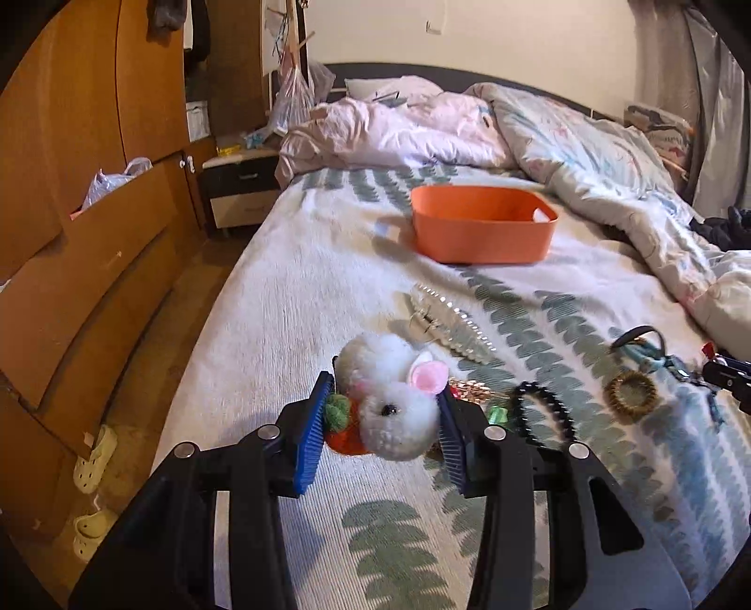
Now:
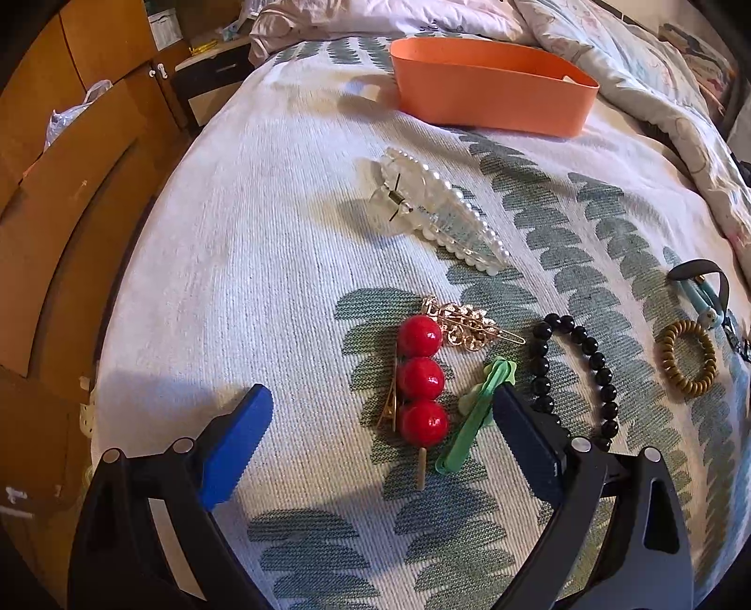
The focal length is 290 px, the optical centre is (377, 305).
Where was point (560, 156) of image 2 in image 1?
[530, 277]
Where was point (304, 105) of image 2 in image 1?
[346, 241]
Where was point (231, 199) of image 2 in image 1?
[308, 310]
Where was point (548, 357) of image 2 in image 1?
[524, 406]
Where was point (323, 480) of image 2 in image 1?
[396, 481]
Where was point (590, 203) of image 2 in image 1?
[550, 310]
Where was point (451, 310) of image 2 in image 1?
[462, 383]
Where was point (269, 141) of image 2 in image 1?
[327, 269]
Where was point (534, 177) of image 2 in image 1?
[511, 298]
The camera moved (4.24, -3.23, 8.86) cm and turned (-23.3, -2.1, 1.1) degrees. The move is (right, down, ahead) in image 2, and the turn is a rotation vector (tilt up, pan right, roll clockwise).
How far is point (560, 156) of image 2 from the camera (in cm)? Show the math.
In image 1: (530, 277)
Lens distortion: too large to triangulate
Depth by eye ≈ 19.5 cm
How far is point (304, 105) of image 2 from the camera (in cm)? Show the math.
In image 1: (346, 241)
Lens distortion: too large to triangulate
Depth by eye ≈ 23.6 cm
